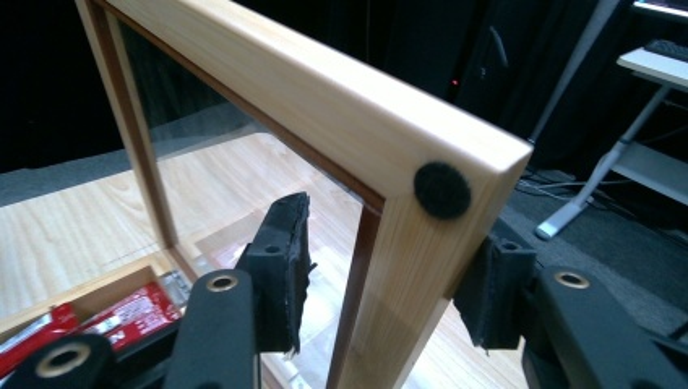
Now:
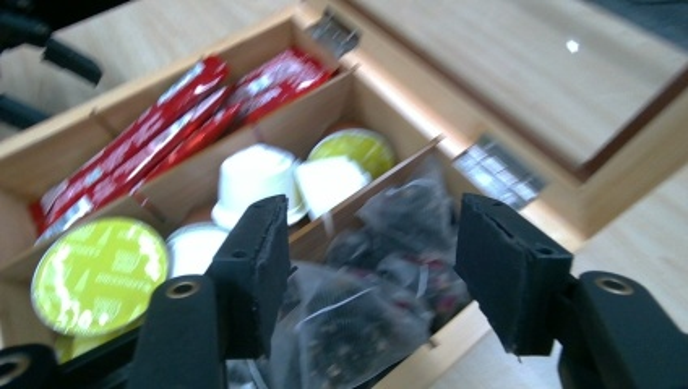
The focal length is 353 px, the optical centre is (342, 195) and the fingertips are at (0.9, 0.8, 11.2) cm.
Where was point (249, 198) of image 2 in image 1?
out of view
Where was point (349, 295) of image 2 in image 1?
out of view
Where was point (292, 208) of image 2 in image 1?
out of view
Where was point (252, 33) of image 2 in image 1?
[107, 281]
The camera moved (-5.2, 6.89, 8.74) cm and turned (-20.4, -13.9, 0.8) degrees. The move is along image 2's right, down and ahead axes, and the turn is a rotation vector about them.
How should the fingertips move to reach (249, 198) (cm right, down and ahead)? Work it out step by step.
In image 1: out of view, so can't triangulate
Estimated depth ≈ 17.5 cm
Right of the camera = (x - centre x) × depth / focal length = (249 - 342) × 17.5 / 353 = -4.6 cm
Down from the camera = (y - centre y) × depth / focal length = (198 - 195) × 17.5 / 353 = 0.1 cm
Offset = (right, down, depth) - fingertips = (-4.6, 0.1, 17.5) - (0.9, 0.8, 11.2) = (-5.5, -0.7, 6.3) cm
Between the fingers? no
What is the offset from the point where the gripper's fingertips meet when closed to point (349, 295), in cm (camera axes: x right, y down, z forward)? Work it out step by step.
In image 1: out of view, so can't triangulate
Estimated depth ≈ 15.0 cm
Right of the camera = (x - centre x) × depth / focal length = (349 - 342) × 15.0 / 353 = 0.3 cm
Down from the camera = (y - centre y) × depth / focal length = (295 - 195) × 15.0 / 353 = 4.2 cm
Offset = (right, down, depth) - fingertips = (0.3, 4.2, 15.0) - (0.9, 0.8, 11.2) = (-0.6, 3.4, 3.8) cm
Between the fingers? no
